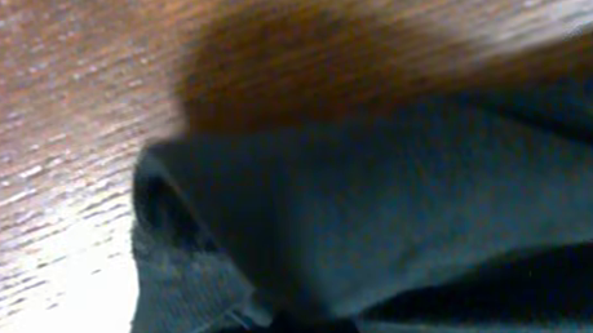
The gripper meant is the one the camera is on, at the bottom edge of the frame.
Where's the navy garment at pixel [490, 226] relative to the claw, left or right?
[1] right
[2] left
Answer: [1] right
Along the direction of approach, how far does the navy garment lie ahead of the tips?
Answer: 7 millimeters
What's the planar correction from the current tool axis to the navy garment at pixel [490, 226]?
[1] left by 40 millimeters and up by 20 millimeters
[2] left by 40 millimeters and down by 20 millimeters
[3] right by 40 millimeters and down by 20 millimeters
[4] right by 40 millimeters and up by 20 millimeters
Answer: [4] right by 40 millimeters and up by 20 millimeters
